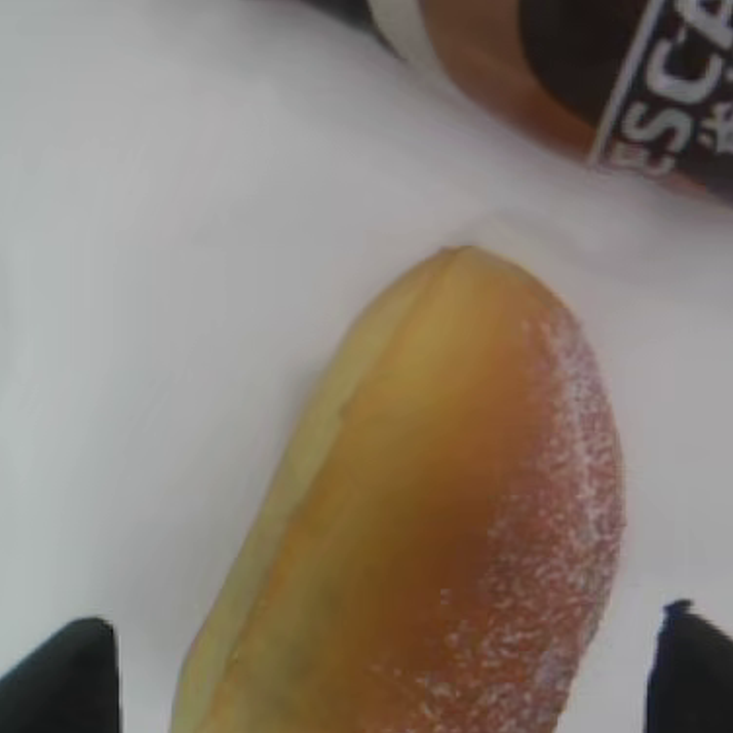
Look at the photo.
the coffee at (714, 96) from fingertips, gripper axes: right: 1.8 inches, up: 2.7 inches, forward: 1.5 inches
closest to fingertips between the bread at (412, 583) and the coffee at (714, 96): bread
